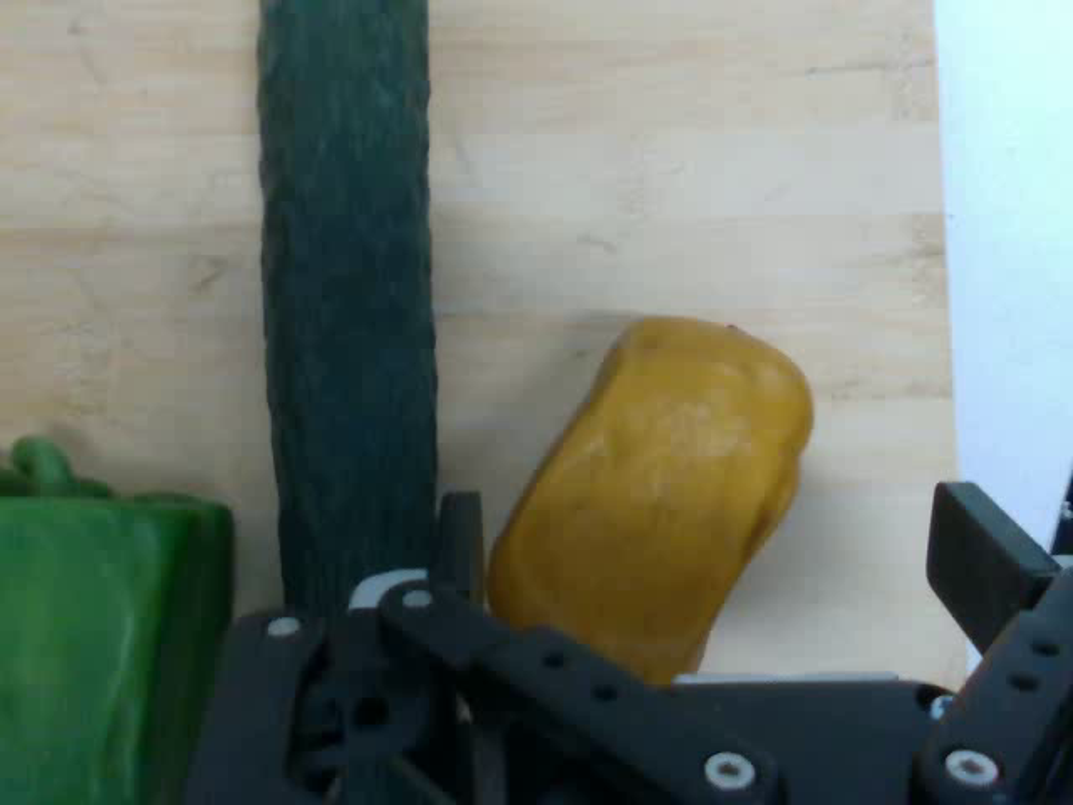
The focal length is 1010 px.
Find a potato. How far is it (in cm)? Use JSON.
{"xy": [664, 488], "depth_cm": 21.0}
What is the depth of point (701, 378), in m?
0.21
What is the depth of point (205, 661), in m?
0.23
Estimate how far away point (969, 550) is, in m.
0.17
